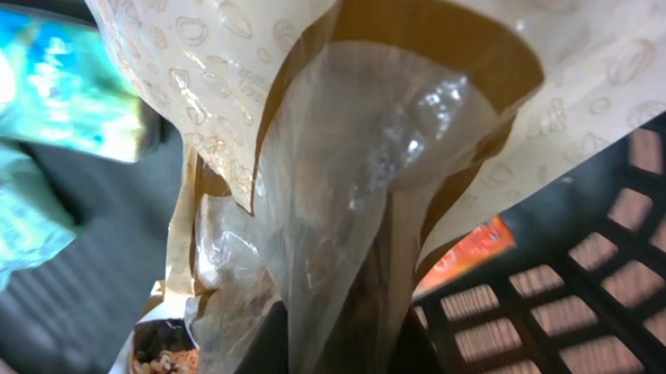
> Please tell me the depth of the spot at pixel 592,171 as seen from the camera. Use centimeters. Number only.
17.6
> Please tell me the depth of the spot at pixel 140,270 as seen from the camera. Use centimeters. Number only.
21.1
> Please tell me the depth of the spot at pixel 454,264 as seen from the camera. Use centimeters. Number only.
17.4
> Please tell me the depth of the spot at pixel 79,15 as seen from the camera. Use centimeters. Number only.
15.8
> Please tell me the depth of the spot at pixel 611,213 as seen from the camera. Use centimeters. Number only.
17.1
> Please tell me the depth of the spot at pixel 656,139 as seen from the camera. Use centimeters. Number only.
14.4
